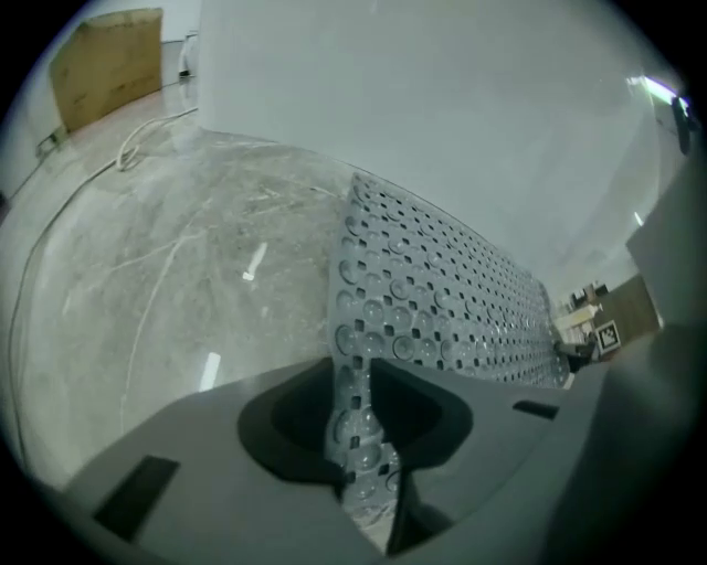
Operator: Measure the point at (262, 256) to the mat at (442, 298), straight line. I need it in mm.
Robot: ~176 mm
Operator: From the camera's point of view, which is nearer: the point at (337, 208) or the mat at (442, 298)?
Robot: The mat at (442, 298), by the look of it.
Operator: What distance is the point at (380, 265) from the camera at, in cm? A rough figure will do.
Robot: Somewhere near 15 cm.
